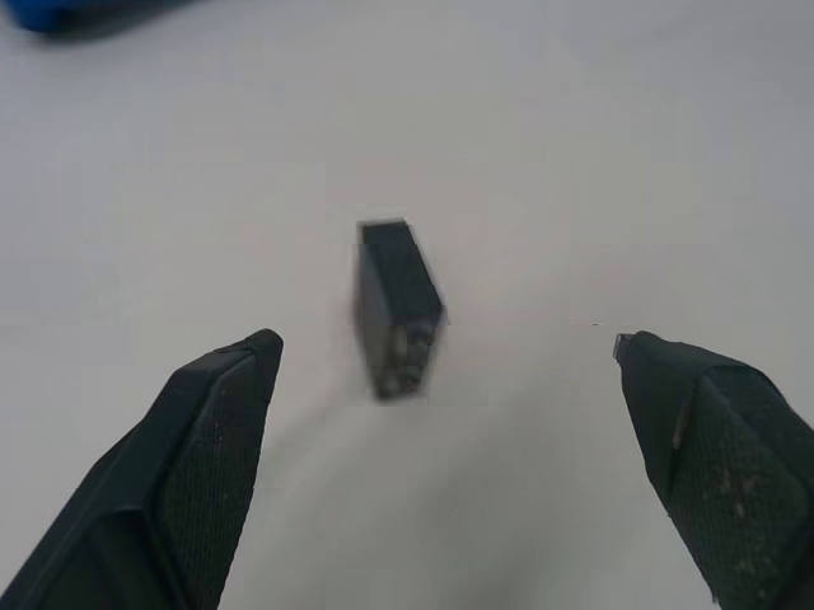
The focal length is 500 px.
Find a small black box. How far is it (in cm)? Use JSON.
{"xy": [400, 310], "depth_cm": 12.9}
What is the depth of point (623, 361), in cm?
9.8
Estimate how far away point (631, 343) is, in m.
0.095
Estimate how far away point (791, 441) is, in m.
0.061
